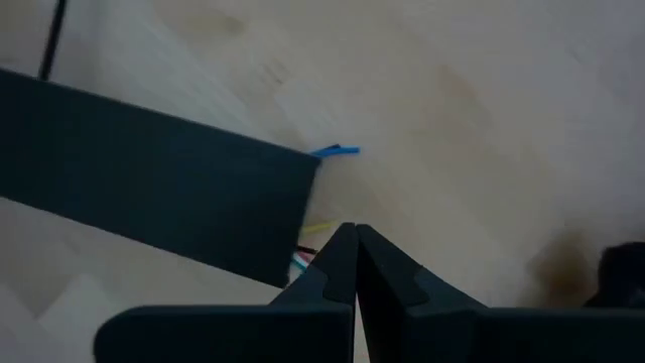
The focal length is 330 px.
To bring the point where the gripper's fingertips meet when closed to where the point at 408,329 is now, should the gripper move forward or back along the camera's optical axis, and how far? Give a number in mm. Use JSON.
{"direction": "back", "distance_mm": 54}

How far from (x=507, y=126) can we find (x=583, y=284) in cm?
7.9

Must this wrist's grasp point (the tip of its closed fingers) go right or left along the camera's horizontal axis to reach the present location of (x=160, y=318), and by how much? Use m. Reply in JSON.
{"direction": "left", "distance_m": 0.028}

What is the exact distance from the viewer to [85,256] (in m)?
0.18

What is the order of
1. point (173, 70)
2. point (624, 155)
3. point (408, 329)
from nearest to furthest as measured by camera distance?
point (408, 329), point (624, 155), point (173, 70)

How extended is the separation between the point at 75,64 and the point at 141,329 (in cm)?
21.3

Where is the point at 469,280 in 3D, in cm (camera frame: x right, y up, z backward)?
(7.0, -4.7, -15.5)

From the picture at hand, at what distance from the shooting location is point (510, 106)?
0.15 meters

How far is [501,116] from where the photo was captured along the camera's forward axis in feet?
0.50

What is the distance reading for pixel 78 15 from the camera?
18.6 centimetres

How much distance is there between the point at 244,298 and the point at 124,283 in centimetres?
6.9

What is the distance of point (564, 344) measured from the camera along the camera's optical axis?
34 mm

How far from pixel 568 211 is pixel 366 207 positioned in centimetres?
9.2

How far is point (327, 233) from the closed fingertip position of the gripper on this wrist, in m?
0.06

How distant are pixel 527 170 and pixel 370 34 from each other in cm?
9.9

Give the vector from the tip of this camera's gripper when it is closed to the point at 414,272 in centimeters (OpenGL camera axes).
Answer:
(0.9, -0.1, 3.9)

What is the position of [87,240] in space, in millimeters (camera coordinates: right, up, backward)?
(-134, -32, -182)

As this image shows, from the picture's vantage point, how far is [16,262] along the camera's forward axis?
0.617ft

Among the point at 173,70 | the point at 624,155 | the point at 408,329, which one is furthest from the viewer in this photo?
the point at 173,70

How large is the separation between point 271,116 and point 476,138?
101mm

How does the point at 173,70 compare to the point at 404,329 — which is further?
the point at 173,70

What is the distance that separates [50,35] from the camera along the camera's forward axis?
18.7 cm

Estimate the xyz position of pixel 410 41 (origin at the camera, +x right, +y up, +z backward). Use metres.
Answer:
(0.042, 0.069, -0.159)

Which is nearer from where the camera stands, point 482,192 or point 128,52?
point 482,192

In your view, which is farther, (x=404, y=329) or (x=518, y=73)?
(x=518, y=73)

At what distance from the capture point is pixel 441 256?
0.16 metres

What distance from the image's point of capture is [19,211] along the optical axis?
189mm
